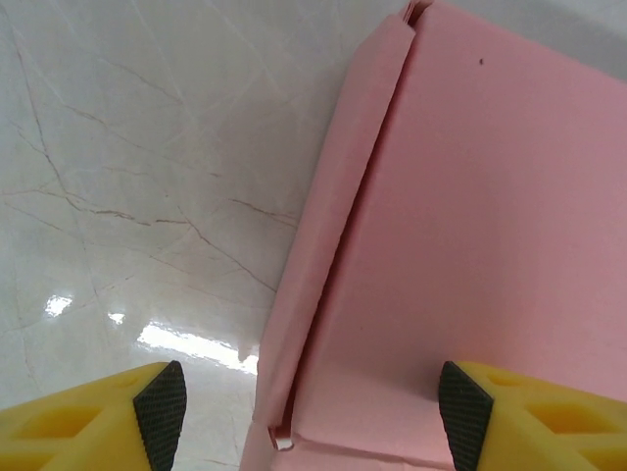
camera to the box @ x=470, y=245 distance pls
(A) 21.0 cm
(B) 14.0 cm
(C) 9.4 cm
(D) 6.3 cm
C

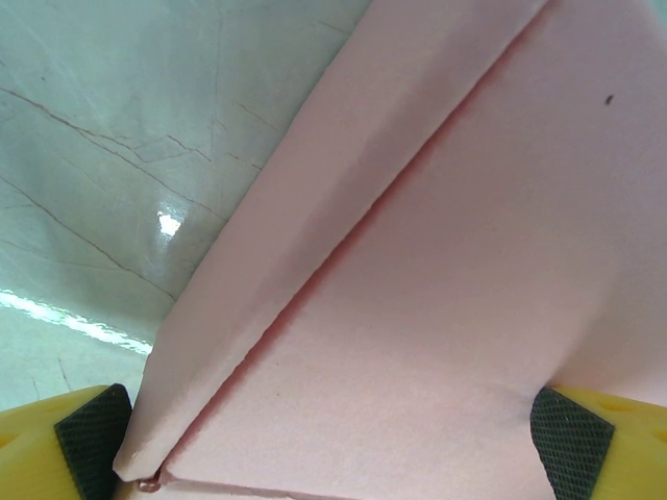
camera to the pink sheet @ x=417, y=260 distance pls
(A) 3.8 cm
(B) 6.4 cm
B

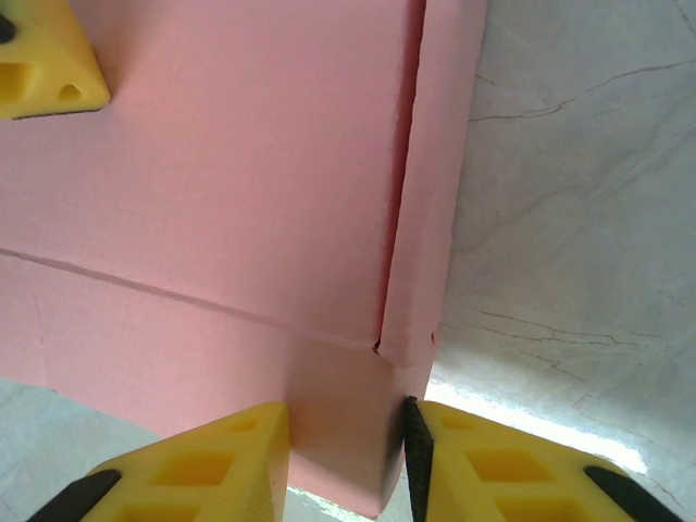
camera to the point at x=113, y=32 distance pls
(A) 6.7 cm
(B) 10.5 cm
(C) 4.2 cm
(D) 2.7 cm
B

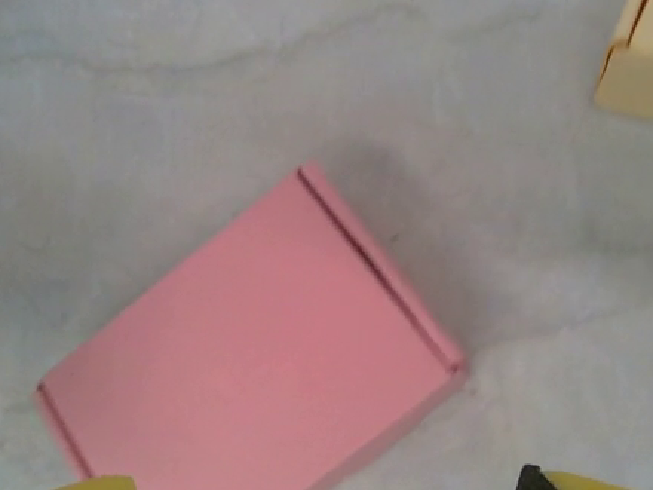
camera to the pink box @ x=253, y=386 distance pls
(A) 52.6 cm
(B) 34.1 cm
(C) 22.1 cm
C

